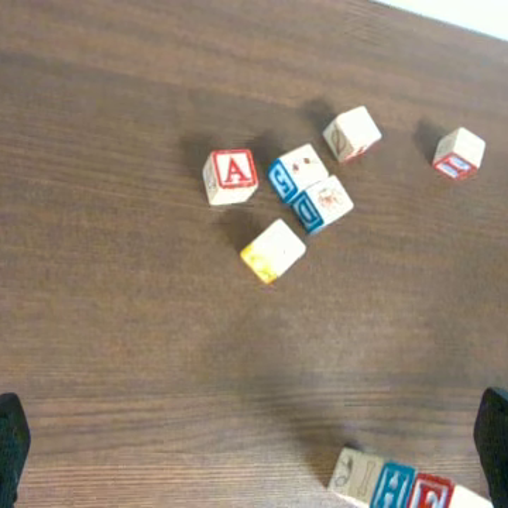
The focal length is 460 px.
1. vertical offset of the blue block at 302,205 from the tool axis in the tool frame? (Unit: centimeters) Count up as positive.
-5.1
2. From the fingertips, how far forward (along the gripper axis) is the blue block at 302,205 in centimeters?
26.8
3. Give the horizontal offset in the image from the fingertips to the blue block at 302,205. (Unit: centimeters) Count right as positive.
3.7
